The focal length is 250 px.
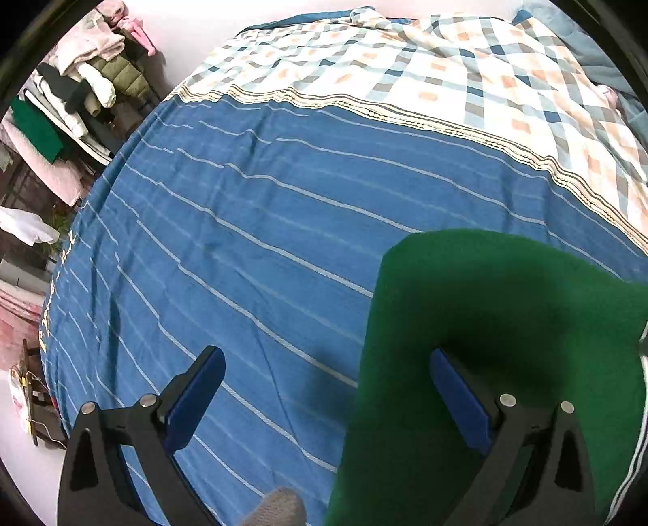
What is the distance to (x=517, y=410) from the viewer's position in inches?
2.11

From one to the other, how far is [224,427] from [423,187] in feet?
0.90

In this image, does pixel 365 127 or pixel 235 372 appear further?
pixel 365 127

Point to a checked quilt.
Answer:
(466, 81)

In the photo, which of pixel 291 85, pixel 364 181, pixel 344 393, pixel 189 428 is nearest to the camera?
pixel 189 428

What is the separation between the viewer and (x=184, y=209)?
257mm

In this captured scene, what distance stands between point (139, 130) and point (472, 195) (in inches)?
24.96

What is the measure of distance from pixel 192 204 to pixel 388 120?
258 millimetres

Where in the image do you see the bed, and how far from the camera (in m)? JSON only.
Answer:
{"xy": [242, 242], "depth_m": 0.222}

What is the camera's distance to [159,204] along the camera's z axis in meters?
0.27

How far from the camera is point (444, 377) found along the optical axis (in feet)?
0.29

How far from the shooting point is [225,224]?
234mm

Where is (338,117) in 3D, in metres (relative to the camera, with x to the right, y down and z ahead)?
(0.015, -0.199, 0.264)

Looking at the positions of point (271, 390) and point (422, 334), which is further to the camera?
point (271, 390)

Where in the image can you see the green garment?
[506,323]

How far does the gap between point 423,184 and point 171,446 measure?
0.823ft

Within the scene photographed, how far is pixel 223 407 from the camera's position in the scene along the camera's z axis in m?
0.17

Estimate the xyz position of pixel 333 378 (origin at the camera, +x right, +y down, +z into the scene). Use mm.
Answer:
(5, 74, 166)

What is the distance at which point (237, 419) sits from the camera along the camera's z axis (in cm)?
16.5

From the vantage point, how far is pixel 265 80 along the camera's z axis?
13.50 inches
